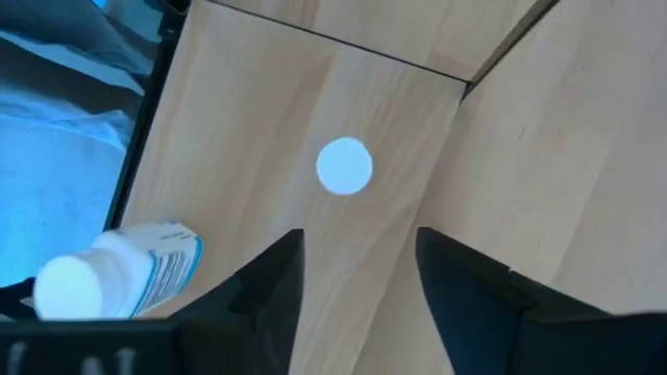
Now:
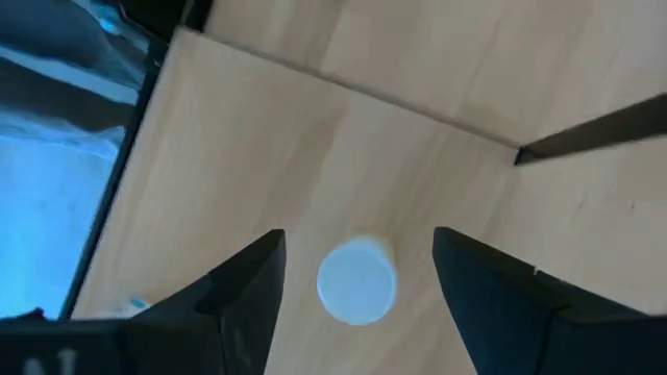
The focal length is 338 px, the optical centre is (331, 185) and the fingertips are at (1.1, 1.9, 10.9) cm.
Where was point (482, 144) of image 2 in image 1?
[437, 80]
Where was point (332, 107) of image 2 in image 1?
[324, 56]
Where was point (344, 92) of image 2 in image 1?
[332, 44]
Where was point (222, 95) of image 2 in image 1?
[233, 52]
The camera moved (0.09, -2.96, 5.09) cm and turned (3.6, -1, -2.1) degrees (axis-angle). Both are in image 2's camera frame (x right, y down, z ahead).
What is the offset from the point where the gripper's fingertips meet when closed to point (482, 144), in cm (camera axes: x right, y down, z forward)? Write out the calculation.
In image 1: (437, 80)
Lens distortion: small
With the camera's turn undone = (437, 80) rotated by (-3.6, 1, 2.1) degrees = (445, 106)
Parallax in y = 106 - 144 = -38 px
Pixels from centre = 106 - 185 = -79 px
Depth = (focal length * move down - pixels from centre * move ahead) / parallax = (338 * (-2.96) - (-79) * 5.09) / (-38) = (-1000.48 - (-402.11)) / (-38) = -598.37 / (-38) = 15.7 cm
Right of the camera = (x - centre x) * depth / focal length = (482 - 331) * 15.7 / 338 = 7.0 cm
Down from the camera = (y - centre y) * depth / focal length = (144 - 185) * 15.7 / 338 = -1.9 cm
Offset = (right, down, depth) - fingertips = (7.0, -1.9, 15.7) - (1.1, 1.9, 10.9) = (5.9, -3.8, 4.8) cm
Between the fingers? no
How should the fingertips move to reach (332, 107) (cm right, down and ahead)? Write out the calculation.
In image 1: (324, 56)
Lens distortion: small
With the camera's turn undone = (324, 56) rotated by (-3.6, 1, 2.1) degrees = (334, 80)
Parallax in y = 80 - 107 = -27 px
Pixels from centre = 80 - 185 = -105 px
Depth = (focal length * move down - pixels from centre * move ahead) / parallax = (338 * (-2.96) - (-105) * 5.09) / (-27) = (-1000.48 - (-534.45)) / (-27) = -466.03 / (-27) = 17.3 cm
Right of the camera = (x - centre x) * depth / focal length = (332 - 331) * 17.3 / 338 = 0.1 cm
Down from the camera = (y - centre y) * depth / focal length = (107 - 185) * 17.3 / 338 = -4.0 cm
Offset = (right, down, depth) - fingertips = (0.1, -4.0, 17.3) - (1.1, 1.9, 10.9) = (-1.0, -5.9, 6.4) cm
Between the fingers? no
